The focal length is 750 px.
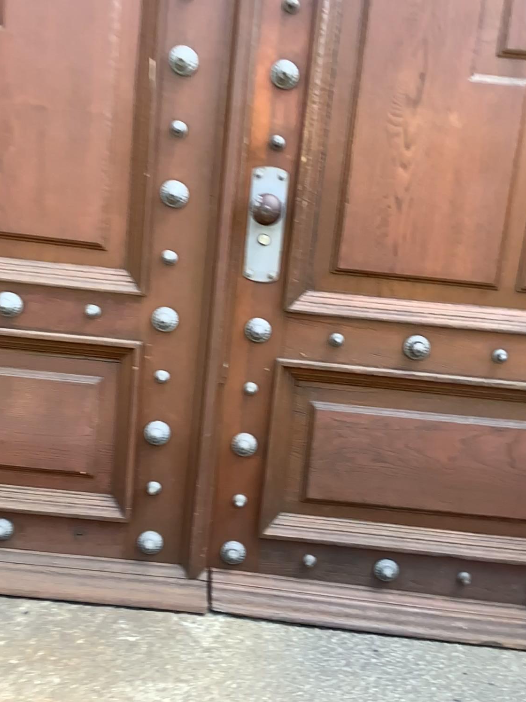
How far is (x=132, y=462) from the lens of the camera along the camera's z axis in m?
1.96

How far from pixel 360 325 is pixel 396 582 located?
2.25ft

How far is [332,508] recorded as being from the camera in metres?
1.97

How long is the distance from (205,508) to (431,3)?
135 centimetres

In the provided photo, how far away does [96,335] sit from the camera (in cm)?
189

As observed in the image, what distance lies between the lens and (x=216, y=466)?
6.32 ft

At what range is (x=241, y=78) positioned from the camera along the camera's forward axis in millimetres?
1768

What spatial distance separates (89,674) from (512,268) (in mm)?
1351

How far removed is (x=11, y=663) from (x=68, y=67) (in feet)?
4.46

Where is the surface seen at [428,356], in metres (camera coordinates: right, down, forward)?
(0.41, 0.01, 1.88)

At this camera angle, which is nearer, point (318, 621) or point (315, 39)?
point (315, 39)

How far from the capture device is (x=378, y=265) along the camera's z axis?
1854mm

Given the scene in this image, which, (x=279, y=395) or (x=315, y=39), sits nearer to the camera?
(x=315, y=39)

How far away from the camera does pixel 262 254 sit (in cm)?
184

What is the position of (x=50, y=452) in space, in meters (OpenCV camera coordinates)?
(-0.55, 0.26, 1.96)

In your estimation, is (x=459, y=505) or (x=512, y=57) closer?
(x=512, y=57)

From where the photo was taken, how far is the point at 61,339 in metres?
1.90

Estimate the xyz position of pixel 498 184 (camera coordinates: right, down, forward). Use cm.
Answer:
(57, -40, 180)

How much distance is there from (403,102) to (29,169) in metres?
0.92

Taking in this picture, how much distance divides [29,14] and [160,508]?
1252mm

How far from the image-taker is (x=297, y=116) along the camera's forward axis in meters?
1.78
